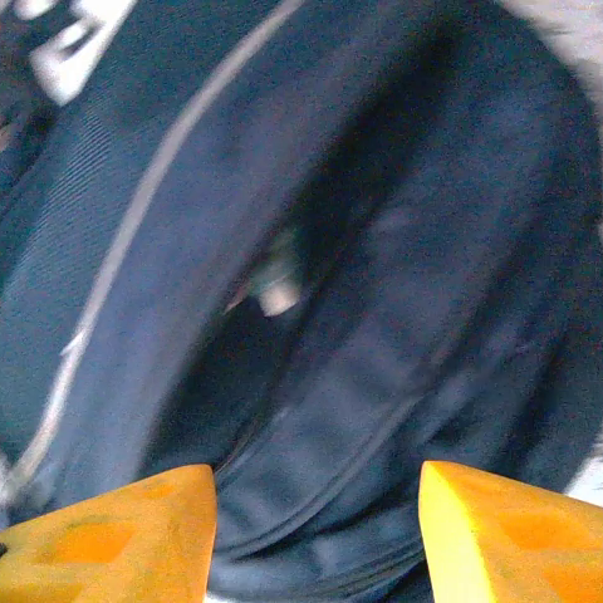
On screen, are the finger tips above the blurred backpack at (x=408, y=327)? no
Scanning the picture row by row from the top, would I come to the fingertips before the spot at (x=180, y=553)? yes
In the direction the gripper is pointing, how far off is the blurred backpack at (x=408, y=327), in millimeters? ~87 millimeters
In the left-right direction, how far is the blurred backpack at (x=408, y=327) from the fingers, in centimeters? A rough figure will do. right: 3 centimeters
